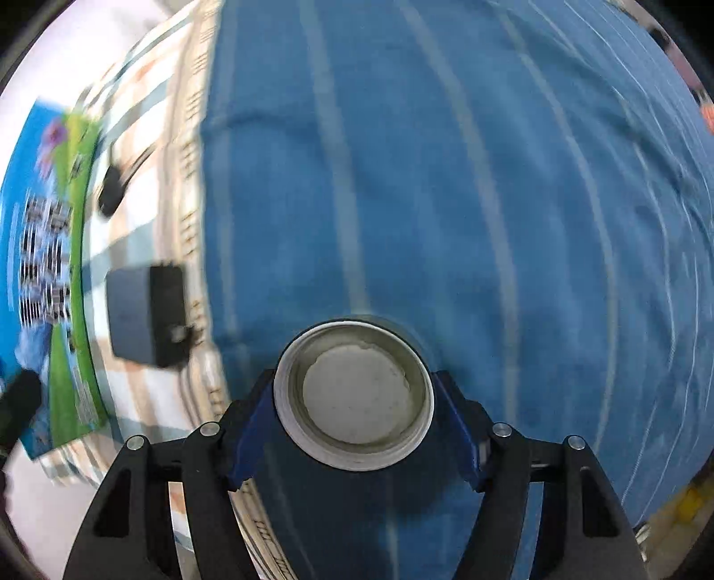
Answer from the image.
the depth at the surface at column 354, row 313 (m)? Leave out the unit.
0.127
Please give distance of the round metal lid near column 354, row 395 from the blue striped cloth near column 446, row 179. (Unit: m) Leave out the unit.
0.108
Estimate how far from the lens the surface at column 197, row 330 is. (Unit: m) Leave out the unit.
0.139
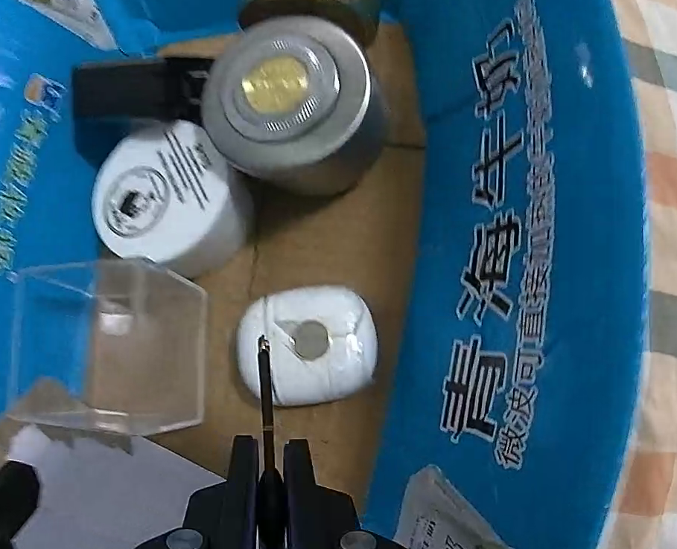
the depth at the blue cardboard box near column 533, row 216 (m)? Leave out the unit.
0.117
Please give distance of the blue cardboard box near column 533, row 216 from the white cream jar near column 164, row 198. (Unit: m) Leave out the unit.
0.130
Estimate how far from the lens the white cream jar near column 164, row 198 is. (Unit: m) Leave out the unit.
0.167
